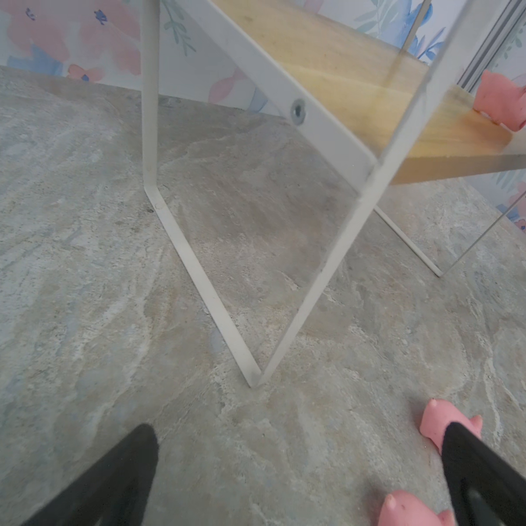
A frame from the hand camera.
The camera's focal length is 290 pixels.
<question>The gripper must shift which way to line up with the small pink pig located at (x=442, y=413), left or right?</question>
<answer>For alignment with the small pink pig located at (x=442, y=413), the direction of travel is right.</answer>
<question>How much further along its pointing direction must the tool tip go to reach the level of the small pink pig located at (x=442, y=413)? Use millimetres.</question>
<answer>The fingertips would draw even with the small pink pig located at (x=442, y=413) after a forward move of 87 mm.</answer>
